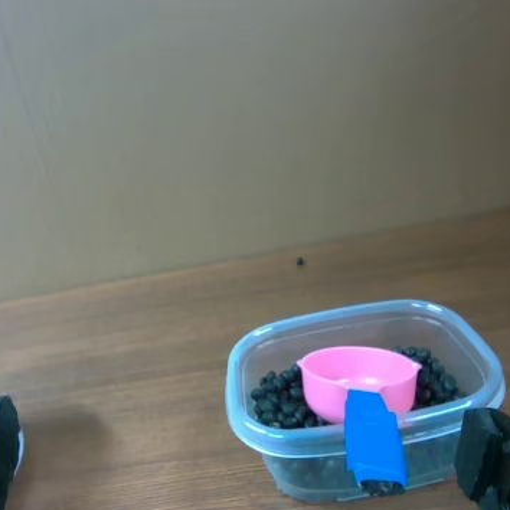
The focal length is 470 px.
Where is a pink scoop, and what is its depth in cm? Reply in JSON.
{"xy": [342, 368], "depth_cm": 31.9}
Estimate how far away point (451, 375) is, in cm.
31.2
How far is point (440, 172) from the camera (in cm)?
61.1
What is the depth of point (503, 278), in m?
0.482
